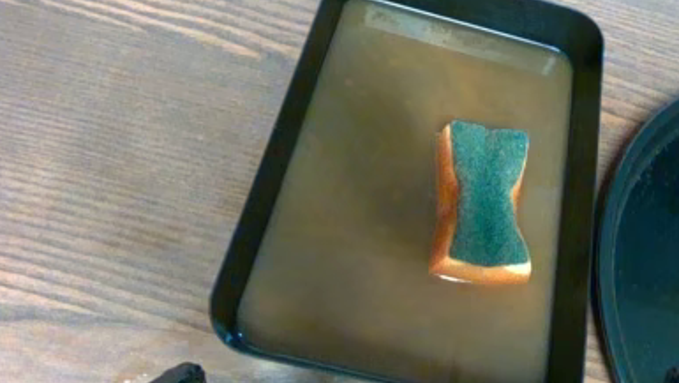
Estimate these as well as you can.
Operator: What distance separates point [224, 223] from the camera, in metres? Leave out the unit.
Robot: 0.342
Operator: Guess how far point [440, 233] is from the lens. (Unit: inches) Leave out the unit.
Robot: 12.9
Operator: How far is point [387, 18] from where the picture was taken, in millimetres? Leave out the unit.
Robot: 407
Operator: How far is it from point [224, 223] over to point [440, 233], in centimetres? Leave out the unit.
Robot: 12.3
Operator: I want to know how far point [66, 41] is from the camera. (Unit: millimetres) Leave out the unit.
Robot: 390
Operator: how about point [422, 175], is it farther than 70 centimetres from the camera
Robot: No.
